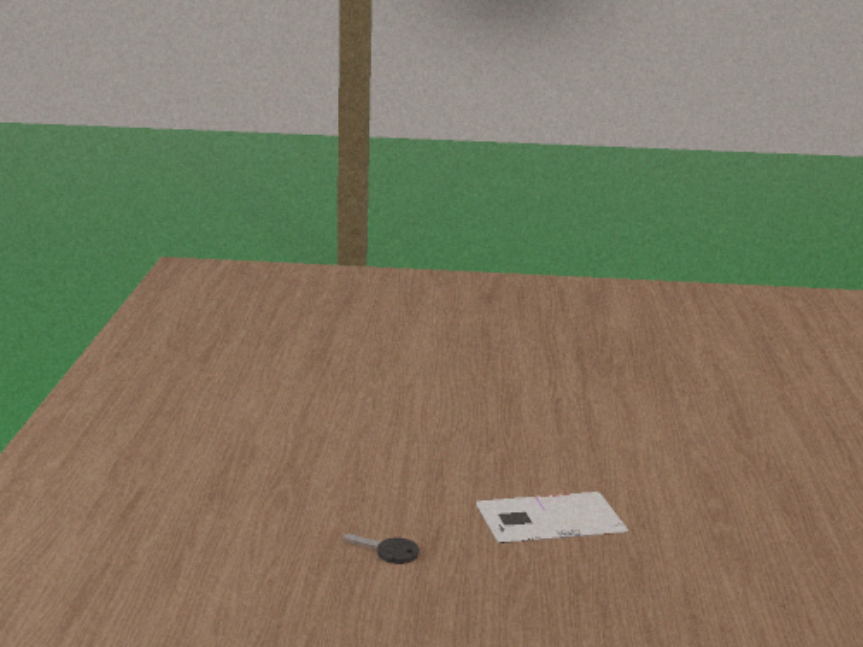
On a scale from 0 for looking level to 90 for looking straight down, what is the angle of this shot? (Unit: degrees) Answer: 20°
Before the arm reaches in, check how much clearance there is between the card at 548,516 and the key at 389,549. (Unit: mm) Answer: 51 millimeters
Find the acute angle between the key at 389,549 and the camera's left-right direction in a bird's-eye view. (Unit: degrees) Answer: 5°
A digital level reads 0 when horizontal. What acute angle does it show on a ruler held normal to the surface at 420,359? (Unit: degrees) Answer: 90°
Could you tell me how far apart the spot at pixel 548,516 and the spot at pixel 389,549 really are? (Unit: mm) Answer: 114 millimeters
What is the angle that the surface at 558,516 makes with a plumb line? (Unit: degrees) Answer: 90°
